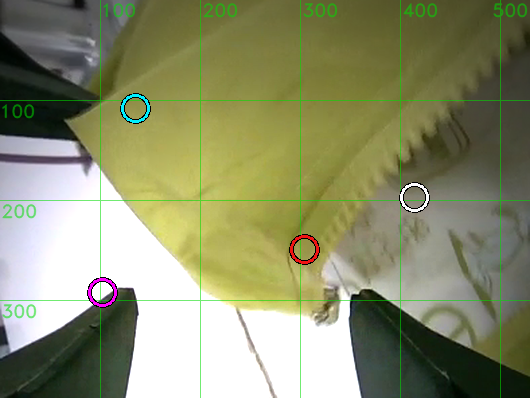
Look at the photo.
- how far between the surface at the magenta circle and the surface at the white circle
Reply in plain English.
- The straight-line distance between the surface at the magenta circle and the surface at the white circle is 0.33 metres.
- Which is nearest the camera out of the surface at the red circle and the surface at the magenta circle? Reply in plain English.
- Between the surface at the red circle and the surface at the magenta circle, the one that comes first in depth is the surface at the red circle.
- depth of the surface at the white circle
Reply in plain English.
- Measured from the camera, the surface at the white circle is 0.23 metres away.
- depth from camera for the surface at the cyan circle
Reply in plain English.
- The range from the camera to the surface at the cyan circle is 0.15 metres.
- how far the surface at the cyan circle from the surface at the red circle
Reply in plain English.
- The 3D distance between the surface at the cyan circle and the surface at the red circle comes to 0.06 metres.
